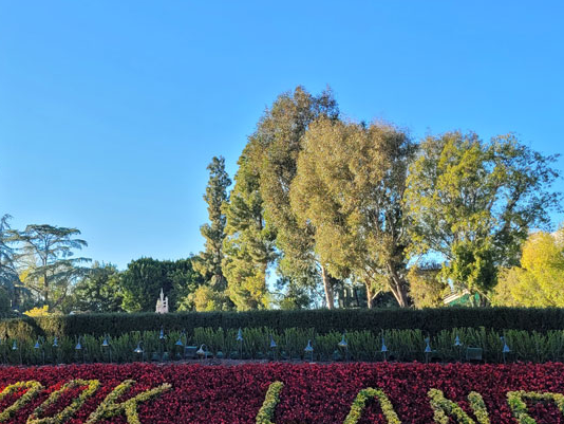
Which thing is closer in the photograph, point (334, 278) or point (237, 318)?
point (237, 318)

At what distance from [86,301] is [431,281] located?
94.2 feet

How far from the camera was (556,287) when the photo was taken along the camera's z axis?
30.4 m

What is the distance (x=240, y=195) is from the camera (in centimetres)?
4150

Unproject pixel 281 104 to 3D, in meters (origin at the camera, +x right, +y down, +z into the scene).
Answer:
(-0.10, -5.33, 37.80)

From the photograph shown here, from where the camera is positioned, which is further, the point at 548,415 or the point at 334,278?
the point at 334,278

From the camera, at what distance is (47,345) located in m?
16.4

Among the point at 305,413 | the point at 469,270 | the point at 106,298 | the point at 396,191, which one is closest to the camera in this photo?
the point at 305,413

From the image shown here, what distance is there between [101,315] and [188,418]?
6.04 metres

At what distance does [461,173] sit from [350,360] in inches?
669

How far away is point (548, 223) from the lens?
32.4 meters

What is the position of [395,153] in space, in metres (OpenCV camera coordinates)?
(4.86, -2.47, 33.32)

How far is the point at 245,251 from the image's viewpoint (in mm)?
42100

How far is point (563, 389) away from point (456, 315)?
3.49 metres

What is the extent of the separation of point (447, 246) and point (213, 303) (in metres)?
18.6

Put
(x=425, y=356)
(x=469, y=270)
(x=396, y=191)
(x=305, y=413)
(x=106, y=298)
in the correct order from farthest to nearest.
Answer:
(x=106, y=298)
(x=396, y=191)
(x=469, y=270)
(x=425, y=356)
(x=305, y=413)

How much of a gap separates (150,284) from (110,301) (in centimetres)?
344

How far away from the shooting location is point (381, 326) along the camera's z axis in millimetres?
16059

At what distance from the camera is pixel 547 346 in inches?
578

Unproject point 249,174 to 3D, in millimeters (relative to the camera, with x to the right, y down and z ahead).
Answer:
(-1795, -1967, 40395)

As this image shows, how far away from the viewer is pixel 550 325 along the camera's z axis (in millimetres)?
15694

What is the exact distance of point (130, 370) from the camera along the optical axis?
13603 mm

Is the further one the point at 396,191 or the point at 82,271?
the point at 82,271
